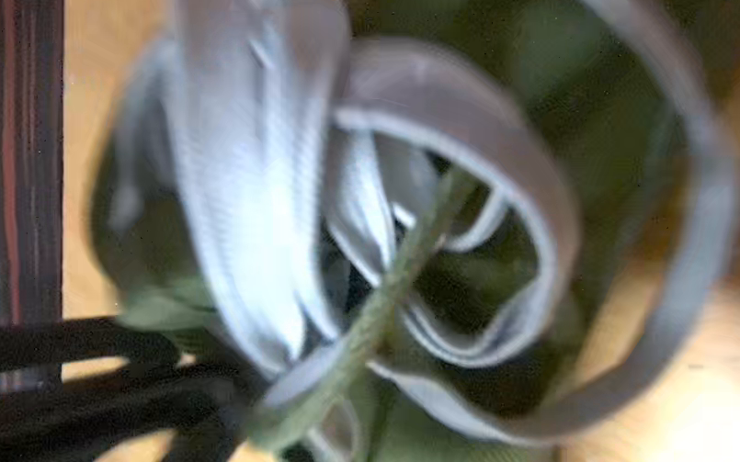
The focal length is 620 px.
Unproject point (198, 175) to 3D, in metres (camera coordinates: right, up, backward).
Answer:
(-0.025, 0.007, -0.094)

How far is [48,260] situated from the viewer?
0.666 meters

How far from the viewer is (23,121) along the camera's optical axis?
61.1cm

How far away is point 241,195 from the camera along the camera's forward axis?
3.74 inches

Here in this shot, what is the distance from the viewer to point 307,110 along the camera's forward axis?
91mm

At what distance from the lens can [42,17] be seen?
0.591 metres

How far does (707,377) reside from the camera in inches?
4.93

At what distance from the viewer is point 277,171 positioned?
9.3 cm

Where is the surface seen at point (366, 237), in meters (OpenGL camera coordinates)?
(0.000, -0.001, -0.100)

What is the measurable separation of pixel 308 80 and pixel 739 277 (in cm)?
9.3

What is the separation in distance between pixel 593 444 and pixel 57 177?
0.621 metres

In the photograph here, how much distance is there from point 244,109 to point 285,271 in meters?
0.024

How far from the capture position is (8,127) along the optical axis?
0.605 m

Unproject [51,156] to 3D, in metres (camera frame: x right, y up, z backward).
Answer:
(-0.308, 0.066, -0.635)

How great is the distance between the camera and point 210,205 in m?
0.095
